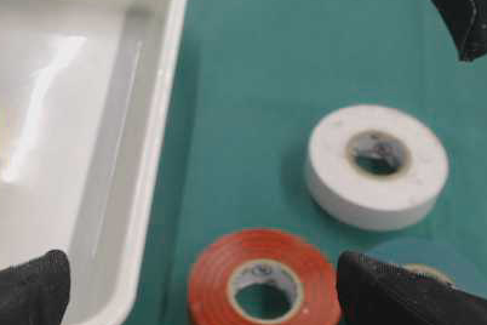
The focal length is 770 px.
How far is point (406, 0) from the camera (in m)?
0.531
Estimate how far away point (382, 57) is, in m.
0.496
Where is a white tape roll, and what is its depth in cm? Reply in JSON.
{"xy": [377, 167], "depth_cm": 43.9}
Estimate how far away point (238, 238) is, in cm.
38.4
